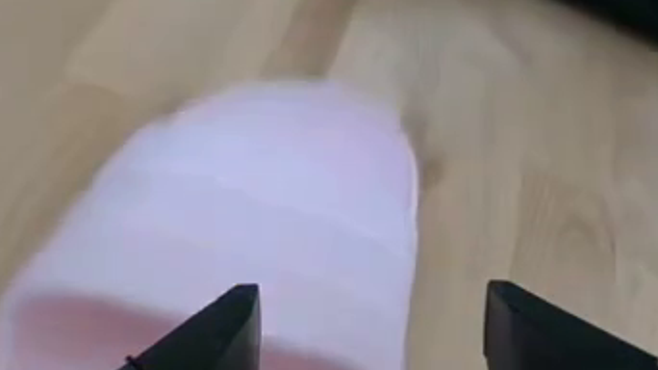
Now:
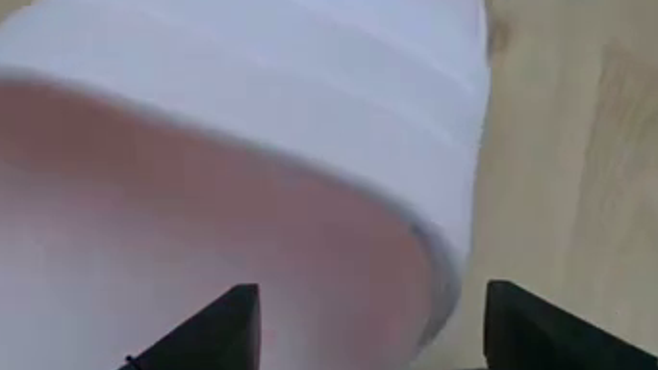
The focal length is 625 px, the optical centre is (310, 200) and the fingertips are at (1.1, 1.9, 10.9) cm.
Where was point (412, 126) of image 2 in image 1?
[356, 294]
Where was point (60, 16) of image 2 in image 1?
[88, 237]
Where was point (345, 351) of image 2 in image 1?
out of view
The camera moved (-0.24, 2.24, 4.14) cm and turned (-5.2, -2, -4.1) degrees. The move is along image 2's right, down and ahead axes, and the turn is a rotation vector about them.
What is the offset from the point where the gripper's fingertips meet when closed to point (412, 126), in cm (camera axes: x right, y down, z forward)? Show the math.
Match in image 1: (356, 294)
Lens distortion: small
Without the rotation = (356, 294) rotated by (5.2, 2, 4.1) degrees = (373, 241)
Shift in y = 241 - 126 = 115 px
Pixels from centre = 241 - 200 = 41 px
Depth = (focal length × move down - pixels from centre × move ahead) / shift = (625 × 2.24 - 41 × 4.14) / 115 = (1400 - 169.74) / 115 = 1230.26 / 115 = 10.7 cm
Right of the camera = (x - centre x) × depth / focal length = (412 - 310) × 10.7 / 625 = 1.7 cm
Down from the camera = (y - centre y) × depth / focal length = (126 - 200) × 10.7 / 625 = -1.3 cm
From the fingertips = (right, down, depth) - fingertips = (1.7, -1.3, 10.7) - (1.1, 1.9, 10.9) = (0.6, -3.2, -0.2) cm
Would the fingertips close on that exact spot? no
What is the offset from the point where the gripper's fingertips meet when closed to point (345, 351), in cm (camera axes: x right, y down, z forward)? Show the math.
Match in image 1: out of view, so can't triangulate
Estimated depth ≈ 12.1 cm
Right of the camera = (x - centre x) × depth / focal length = (345 - 310) × 12.1 / 625 = 0.7 cm
Down from the camera = (y - centre y) × depth / focal length = (351 - 200) × 12.1 / 625 = 2.9 cm
From the fingertips = (right, down, depth) - fingertips = (0.7, 2.9, 12.1) - (1.1, 1.9, 10.9) = (-0.4, 1.0, 1.2) cm
Would the fingertips close on that exact spot? maybe
